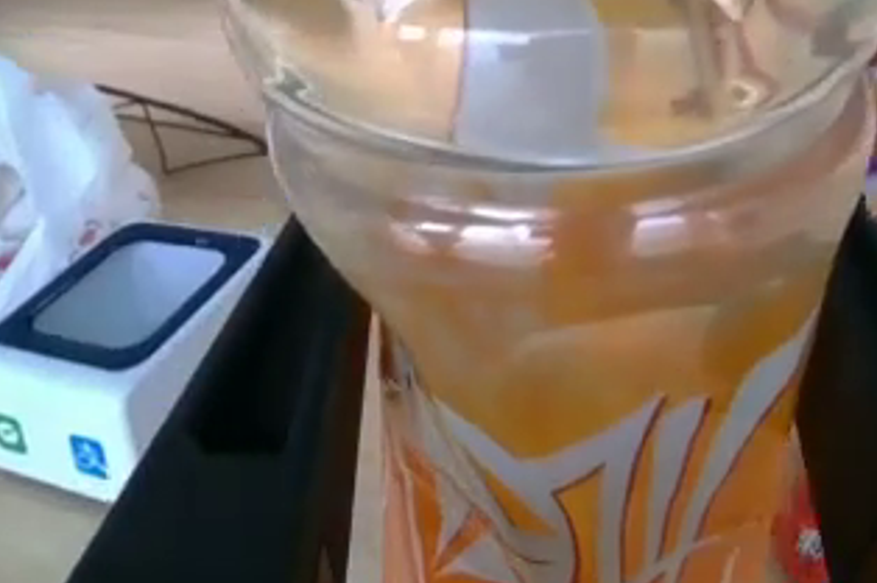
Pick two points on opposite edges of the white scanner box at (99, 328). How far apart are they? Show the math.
Actual size: about 12.4 cm
Edge pixels: (10, 470), (165, 225)
Apparent size = sqrt((165 - 10)^2 + (470 - 225)^2) = 290 px
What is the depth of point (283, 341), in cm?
9.4
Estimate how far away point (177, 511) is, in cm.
7.5
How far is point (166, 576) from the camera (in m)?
0.07
